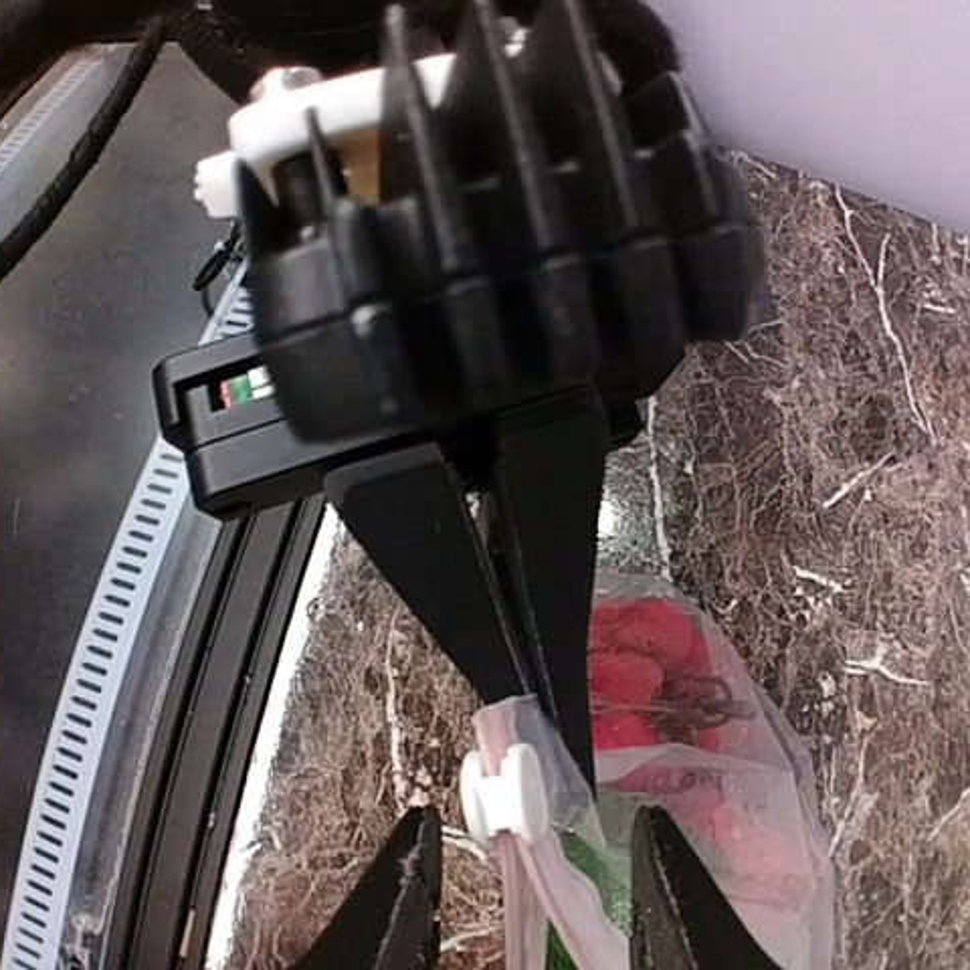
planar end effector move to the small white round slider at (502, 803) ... Left by 0.5 cm, then up by 0.8 cm.
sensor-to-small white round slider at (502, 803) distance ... 9.1 cm.
